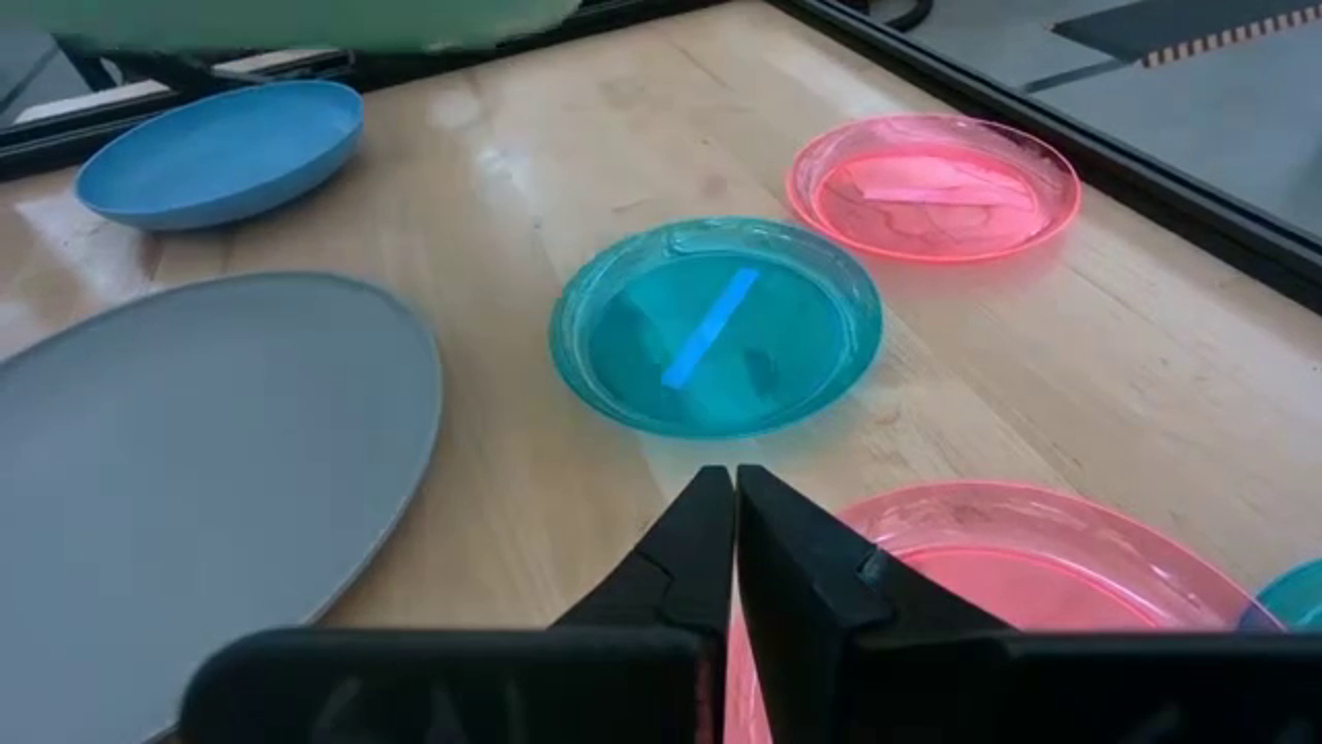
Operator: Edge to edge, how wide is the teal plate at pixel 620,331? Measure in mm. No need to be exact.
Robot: About 158mm.
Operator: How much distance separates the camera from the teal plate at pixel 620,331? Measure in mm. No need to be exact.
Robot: About 336mm.
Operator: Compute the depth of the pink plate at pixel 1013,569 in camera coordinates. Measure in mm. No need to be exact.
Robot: About 226mm.
